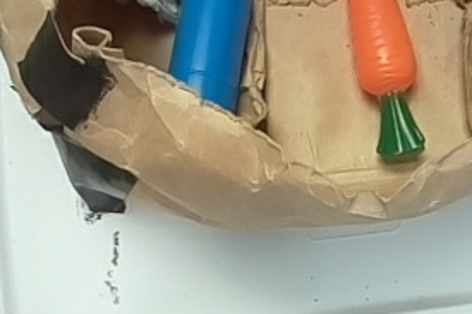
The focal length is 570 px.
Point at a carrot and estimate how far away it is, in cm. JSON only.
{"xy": [378, 30], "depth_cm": 27.9}
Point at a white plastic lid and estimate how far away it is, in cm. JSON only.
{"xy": [363, 280], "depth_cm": 29.0}
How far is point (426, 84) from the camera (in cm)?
29.5
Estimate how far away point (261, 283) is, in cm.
29.1
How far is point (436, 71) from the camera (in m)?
0.296
